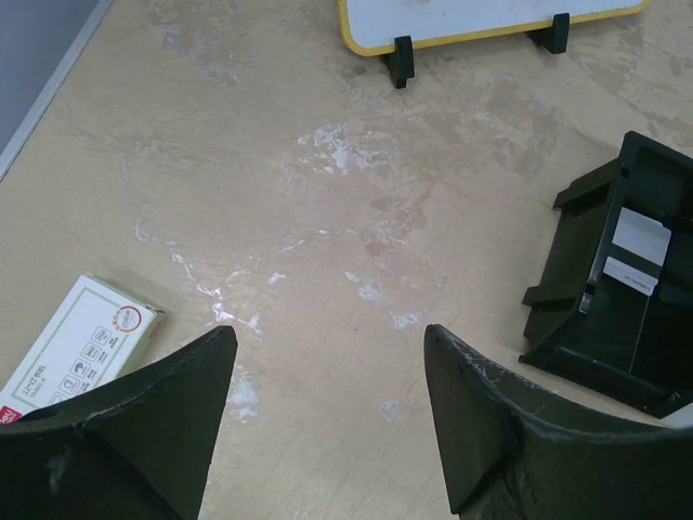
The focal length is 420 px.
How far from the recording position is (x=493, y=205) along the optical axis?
360mm

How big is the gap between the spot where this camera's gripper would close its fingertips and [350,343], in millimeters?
183

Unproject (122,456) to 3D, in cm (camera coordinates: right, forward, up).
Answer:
(-4.0, 7.3, -3.4)

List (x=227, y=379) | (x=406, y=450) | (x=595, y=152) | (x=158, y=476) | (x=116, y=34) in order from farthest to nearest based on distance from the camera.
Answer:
(x=595, y=152), (x=116, y=34), (x=406, y=450), (x=227, y=379), (x=158, y=476)

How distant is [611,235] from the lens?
28.2cm

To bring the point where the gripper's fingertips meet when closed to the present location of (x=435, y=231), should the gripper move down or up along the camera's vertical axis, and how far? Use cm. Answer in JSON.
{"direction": "up", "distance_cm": 5.2}

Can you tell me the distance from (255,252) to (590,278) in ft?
0.784

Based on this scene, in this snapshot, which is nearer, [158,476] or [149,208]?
[158,476]

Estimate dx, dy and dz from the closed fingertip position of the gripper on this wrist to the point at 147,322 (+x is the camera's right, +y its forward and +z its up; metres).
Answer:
(-0.128, 0.131, -0.014)

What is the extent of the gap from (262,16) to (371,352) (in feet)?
0.979

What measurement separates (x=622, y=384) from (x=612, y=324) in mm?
63

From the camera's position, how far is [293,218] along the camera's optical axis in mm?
336

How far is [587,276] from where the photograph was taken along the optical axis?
10.85 inches

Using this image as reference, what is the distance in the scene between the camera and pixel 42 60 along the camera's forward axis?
0.334 metres

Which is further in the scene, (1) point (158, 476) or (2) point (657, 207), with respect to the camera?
(2) point (657, 207)

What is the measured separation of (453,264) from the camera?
0.347 metres

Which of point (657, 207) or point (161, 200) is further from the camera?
point (657, 207)

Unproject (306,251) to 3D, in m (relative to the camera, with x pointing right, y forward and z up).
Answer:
(-0.035, 0.334, 0.009)

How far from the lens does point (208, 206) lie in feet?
1.080

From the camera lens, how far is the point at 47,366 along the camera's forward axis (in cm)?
26.6

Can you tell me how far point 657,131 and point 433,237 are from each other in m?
0.248

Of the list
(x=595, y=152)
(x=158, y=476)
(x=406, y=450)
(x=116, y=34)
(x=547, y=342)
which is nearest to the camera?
(x=158, y=476)

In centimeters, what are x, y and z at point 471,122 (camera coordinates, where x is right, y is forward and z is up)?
(10.5, 36.9, 12.4)

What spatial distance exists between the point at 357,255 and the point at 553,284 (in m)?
0.150

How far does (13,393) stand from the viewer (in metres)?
0.261

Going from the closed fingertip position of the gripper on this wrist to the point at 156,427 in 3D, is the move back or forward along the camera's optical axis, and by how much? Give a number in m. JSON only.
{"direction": "back", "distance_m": 0.063}

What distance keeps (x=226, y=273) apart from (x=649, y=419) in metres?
0.364
